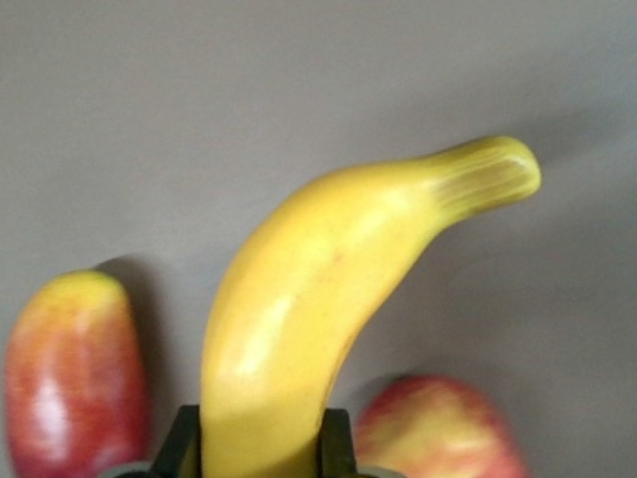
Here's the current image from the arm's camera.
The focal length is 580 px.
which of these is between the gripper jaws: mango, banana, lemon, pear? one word banana
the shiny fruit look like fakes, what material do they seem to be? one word plastic
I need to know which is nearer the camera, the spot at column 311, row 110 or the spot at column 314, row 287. spot at column 314, row 287
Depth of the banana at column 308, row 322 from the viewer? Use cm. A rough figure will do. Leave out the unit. 14
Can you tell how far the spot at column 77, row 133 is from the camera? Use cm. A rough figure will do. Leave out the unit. 29
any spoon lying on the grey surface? no, no spoon there
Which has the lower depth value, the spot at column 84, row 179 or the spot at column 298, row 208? spot at column 298, row 208
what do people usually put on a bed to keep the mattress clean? a fitted sheet
